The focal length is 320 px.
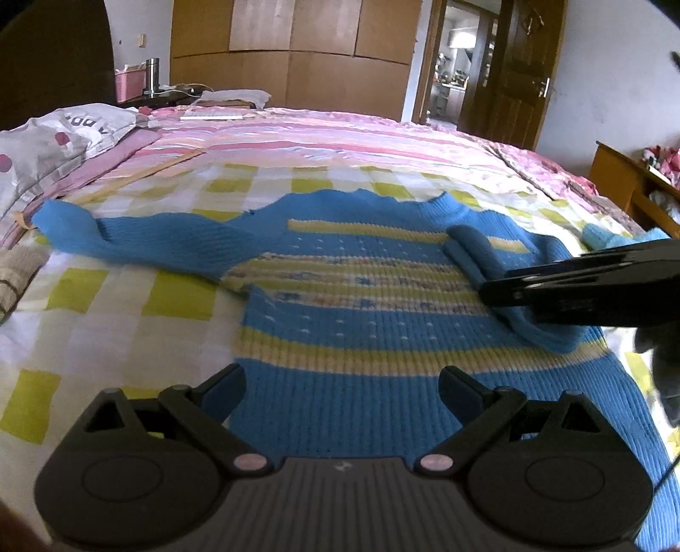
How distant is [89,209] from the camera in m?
0.32

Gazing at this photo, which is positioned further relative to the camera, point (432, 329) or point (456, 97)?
point (456, 97)

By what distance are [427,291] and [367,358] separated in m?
0.09

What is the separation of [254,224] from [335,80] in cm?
204.2

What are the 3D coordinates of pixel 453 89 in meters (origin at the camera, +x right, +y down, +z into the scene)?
(2.031, -3.732, 4.651)

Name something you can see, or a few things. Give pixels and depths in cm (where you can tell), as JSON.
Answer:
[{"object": "small blue knit sweater", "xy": [361, 322], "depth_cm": 22.2}, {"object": "light blue towel-like cloth", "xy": [612, 236], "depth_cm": 34.9}, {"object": "wooden cabinet", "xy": [628, 187]}]

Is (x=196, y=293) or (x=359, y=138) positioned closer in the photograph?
(x=196, y=293)

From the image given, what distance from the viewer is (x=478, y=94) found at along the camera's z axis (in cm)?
291.3

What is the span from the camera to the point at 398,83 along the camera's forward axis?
6.080 feet

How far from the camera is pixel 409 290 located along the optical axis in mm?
253

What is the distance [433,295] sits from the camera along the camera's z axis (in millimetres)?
253

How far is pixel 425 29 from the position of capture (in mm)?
1806

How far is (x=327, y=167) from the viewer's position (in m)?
0.50

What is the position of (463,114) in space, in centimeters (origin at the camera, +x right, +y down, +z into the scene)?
(160.9, -237.6, 349.4)

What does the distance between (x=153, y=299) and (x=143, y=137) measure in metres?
0.63

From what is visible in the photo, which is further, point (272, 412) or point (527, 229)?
point (527, 229)

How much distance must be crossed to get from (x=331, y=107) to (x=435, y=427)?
222.9 centimetres

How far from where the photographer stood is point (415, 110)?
7.976 ft
